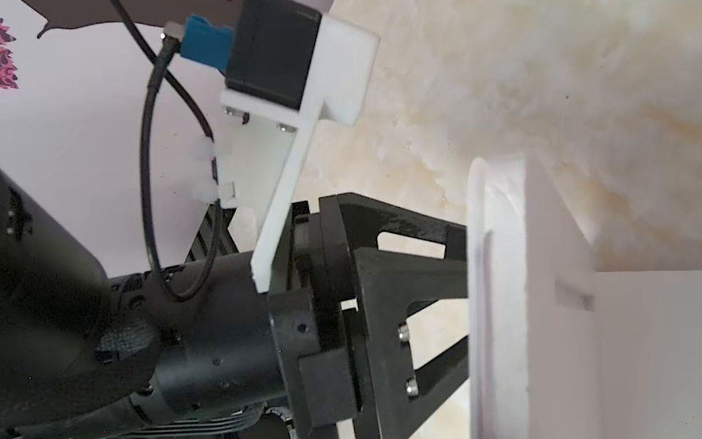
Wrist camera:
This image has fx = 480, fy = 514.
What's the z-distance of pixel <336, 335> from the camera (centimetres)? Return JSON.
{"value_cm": 15.7}
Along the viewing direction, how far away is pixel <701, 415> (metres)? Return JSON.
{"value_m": 0.222}
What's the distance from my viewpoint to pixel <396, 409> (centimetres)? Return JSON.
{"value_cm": 16.6}
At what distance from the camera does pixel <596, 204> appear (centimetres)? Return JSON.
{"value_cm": 28.0}
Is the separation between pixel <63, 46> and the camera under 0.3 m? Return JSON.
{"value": false}
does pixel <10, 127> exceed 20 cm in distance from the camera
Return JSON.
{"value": true}
